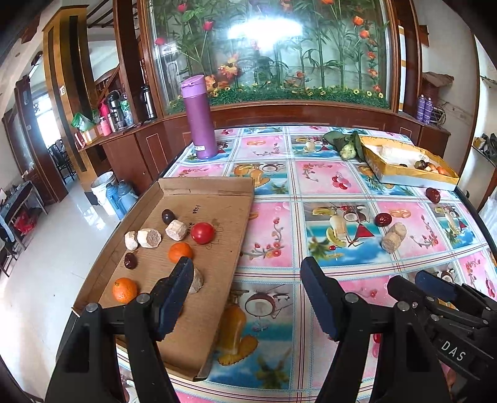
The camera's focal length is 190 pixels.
distance from camera to the flat cardboard tray (millimeters):
295
viewer distance to the purple flask (millimeters):
424
the red tomato width estimate (millimeters):
34
spatial distance the purple flask near x=200, y=117 to the red tomato near x=202, y=232 (millimeters):
316
